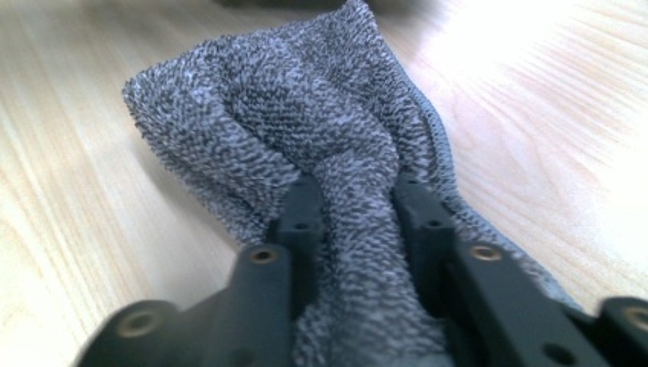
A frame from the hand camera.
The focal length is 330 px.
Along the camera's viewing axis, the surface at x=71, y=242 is 11.7 cm out.
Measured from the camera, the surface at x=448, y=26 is 18.4 cm away.
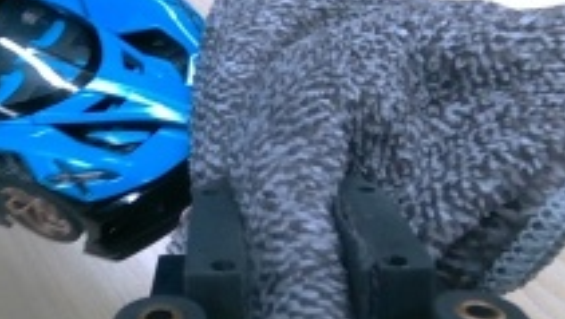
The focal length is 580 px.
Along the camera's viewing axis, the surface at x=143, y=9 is 14.2 cm out.
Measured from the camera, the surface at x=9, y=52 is 13.1 cm away.
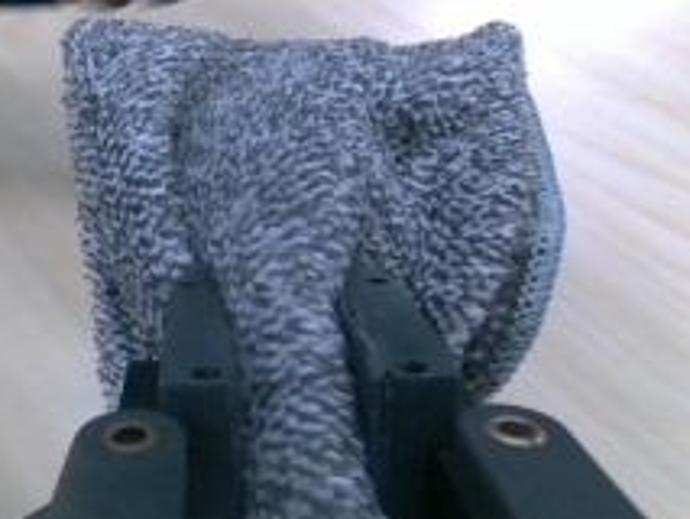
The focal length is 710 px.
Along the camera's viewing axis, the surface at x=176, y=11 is 30.1 cm out.
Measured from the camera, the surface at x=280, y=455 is 7.8 cm away.
